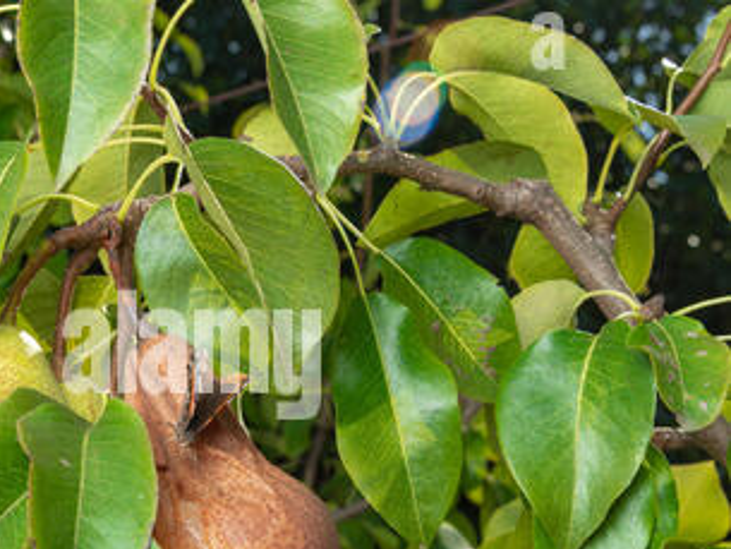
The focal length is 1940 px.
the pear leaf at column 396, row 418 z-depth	558 mm
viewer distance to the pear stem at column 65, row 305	522 mm
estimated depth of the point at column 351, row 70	490 mm
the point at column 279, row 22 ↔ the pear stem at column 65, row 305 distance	95 mm
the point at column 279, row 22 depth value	493 mm
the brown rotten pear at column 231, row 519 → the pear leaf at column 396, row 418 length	85 mm
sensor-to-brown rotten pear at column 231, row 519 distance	494 mm
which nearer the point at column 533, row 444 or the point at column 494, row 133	the point at column 533, row 444
